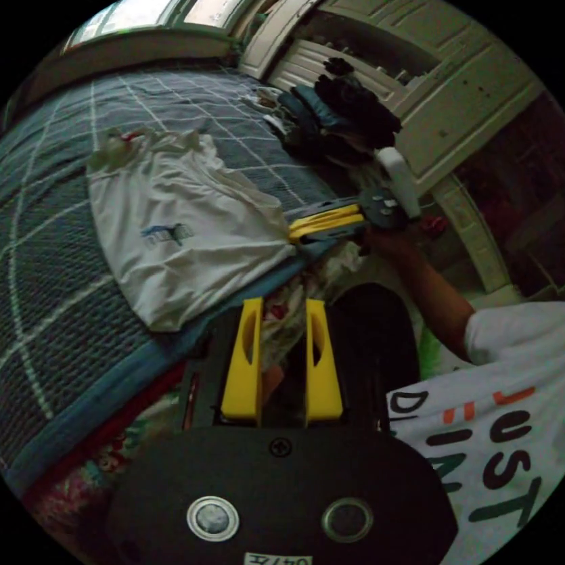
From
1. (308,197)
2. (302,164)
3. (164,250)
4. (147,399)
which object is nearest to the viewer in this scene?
(147,399)

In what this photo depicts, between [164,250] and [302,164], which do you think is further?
[302,164]

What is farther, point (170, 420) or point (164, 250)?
point (164, 250)

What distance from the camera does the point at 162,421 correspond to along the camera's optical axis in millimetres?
156

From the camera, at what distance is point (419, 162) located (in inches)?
37.09

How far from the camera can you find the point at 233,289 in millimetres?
265

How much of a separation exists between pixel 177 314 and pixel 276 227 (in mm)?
216

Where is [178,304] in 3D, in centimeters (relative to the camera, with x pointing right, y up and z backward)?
(-12.4, -2.5, -20.8)

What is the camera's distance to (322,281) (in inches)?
15.91

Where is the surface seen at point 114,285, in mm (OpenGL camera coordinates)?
(-214, 1, -187)

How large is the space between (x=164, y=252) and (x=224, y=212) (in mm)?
126

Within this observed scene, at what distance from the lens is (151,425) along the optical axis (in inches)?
5.79

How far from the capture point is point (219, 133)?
0.510m

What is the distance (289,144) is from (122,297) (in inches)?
28.39

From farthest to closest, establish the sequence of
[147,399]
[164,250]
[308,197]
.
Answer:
[308,197]
[164,250]
[147,399]

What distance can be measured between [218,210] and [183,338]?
220 millimetres

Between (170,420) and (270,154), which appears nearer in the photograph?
(170,420)

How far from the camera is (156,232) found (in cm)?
24.0

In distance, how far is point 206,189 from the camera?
318mm

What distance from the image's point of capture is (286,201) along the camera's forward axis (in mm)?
467

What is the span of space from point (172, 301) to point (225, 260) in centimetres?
10.0

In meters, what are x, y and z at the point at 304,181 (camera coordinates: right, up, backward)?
(0.072, 0.331, -0.576)

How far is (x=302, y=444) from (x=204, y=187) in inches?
15.33
